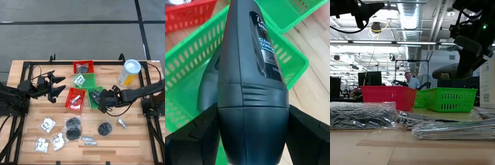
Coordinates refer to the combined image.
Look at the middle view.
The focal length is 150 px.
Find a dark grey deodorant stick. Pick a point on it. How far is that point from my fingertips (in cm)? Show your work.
Where the fingertips would meet: at (251, 108), depth ≈ 10.9 cm
Dark grey deodorant stick: at (251, 69), depth ≈ 8.1 cm
Forward = object depth - fingertip depth = 8.1 - 10.9 = -2.8 cm
Right of the fingertips ≈ -0.3 cm
Down from the fingertips ≈ -2.6 cm
Distance = √(forward² + right² + down²) = √((-2.8)² + (-0.3)² + (-2.6)²) = 3.8 cm
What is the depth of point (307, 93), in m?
0.220
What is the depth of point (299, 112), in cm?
8.7
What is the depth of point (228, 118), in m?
0.080
